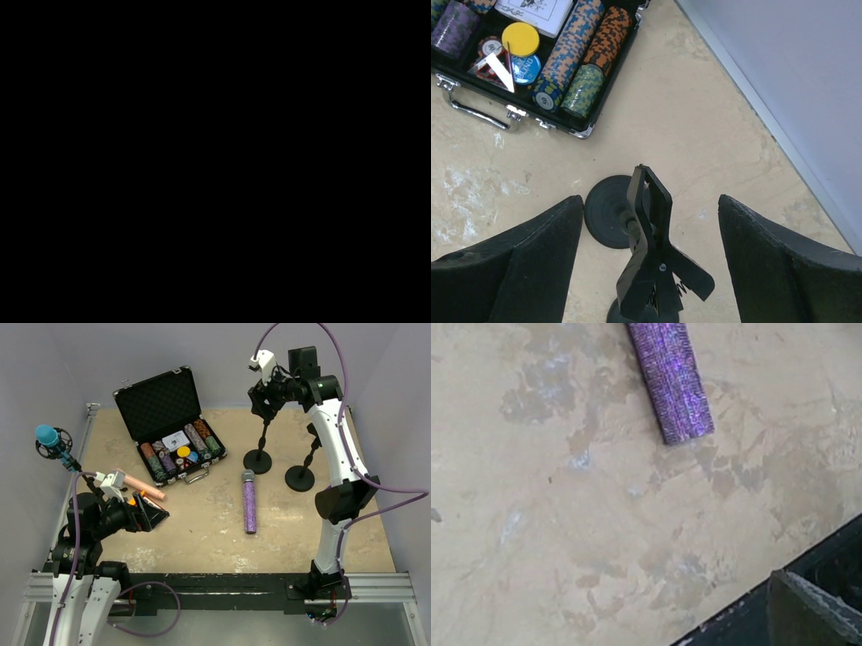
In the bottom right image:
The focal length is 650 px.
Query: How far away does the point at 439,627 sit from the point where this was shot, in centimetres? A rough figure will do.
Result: approx. 34 cm
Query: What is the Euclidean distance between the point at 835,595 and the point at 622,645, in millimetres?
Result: approx. 231 mm
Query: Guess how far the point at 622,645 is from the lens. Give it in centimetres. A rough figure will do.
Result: approx. 42 cm
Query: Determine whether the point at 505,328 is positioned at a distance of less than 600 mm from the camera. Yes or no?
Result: yes
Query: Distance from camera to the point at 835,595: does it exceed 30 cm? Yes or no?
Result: yes
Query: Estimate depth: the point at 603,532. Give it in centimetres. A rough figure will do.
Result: approx. 43 cm
